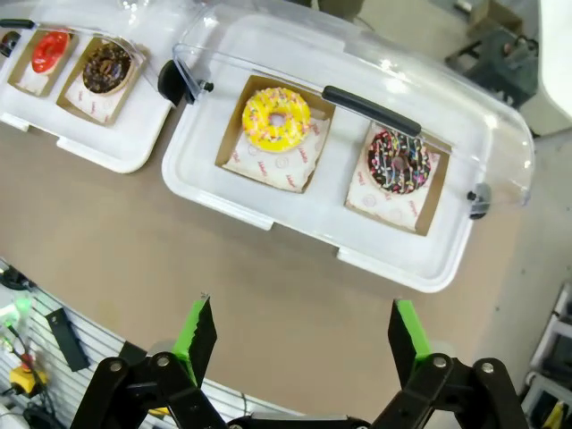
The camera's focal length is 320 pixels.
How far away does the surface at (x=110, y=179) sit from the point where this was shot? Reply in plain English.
The surface at (x=110, y=179) appears at a camera distance of 45.6 centimetres.

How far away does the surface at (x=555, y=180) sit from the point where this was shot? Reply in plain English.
The surface at (x=555, y=180) appears at a camera distance of 121.1 centimetres.

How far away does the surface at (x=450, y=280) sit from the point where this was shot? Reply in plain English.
The surface at (x=450, y=280) appears at a camera distance of 44.0 centimetres.

